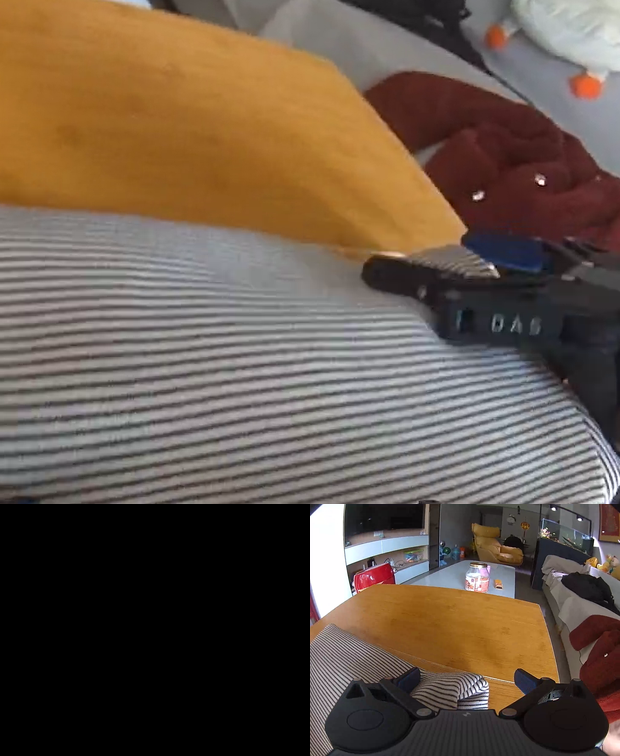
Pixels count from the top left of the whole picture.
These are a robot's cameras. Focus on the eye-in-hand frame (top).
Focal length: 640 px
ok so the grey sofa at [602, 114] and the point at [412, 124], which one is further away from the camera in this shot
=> The grey sofa at [602, 114].
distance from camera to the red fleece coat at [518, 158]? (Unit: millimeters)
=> 929 millimeters.
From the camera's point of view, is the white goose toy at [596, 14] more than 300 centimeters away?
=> No.
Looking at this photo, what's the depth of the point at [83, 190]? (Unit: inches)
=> 10.6 inches.
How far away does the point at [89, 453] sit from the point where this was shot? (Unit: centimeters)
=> 12.9 centimeters.
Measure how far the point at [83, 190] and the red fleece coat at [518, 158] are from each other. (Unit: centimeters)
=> 78.9 centimeters.
